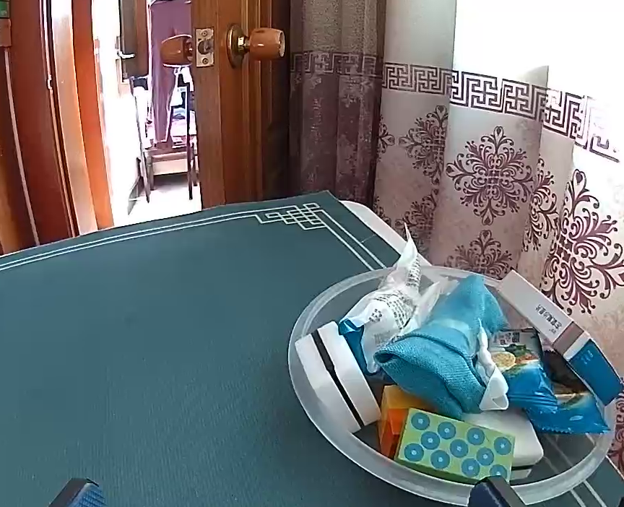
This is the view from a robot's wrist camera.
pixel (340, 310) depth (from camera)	32.7 cm
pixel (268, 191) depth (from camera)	92.6 cm
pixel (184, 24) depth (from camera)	224.2 cm
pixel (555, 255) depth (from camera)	38.5 cm
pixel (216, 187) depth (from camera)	64.1 cm
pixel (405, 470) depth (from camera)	19.0 cm
